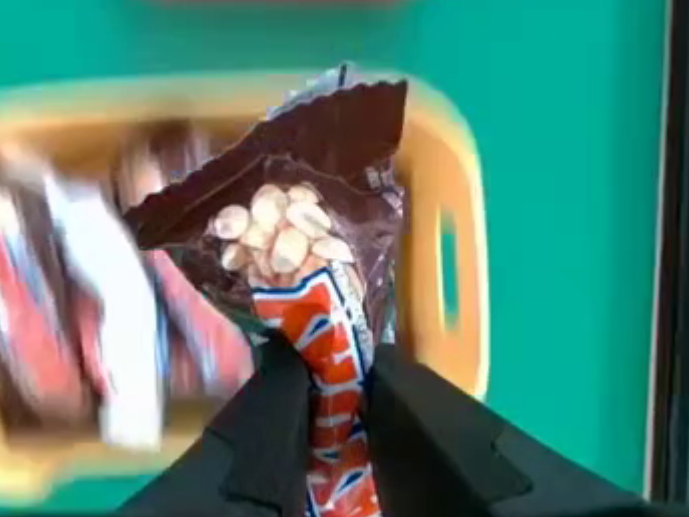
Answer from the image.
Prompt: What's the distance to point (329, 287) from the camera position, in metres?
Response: About 0.088 m.

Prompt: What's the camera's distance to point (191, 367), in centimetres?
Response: 17.7 cm from the camera.

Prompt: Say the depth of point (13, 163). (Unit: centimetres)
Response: That's 16.3 cm.

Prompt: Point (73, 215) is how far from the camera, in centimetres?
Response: Roughly 16.6 cm from the viewpoint.

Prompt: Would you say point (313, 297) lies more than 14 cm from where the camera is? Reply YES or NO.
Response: NO

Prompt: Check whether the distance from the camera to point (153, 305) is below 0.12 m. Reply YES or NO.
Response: NO

